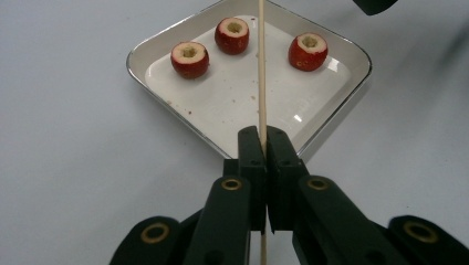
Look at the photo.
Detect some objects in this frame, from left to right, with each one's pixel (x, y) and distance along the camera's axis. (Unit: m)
1. red cored apple: [190, 60], 0.179 m
2. white metal tray: [216, 106], 0.178 m
3. red cored apple: [231, 35], 0.194 m
4. red cored apple: [308, 52], 0.186 m

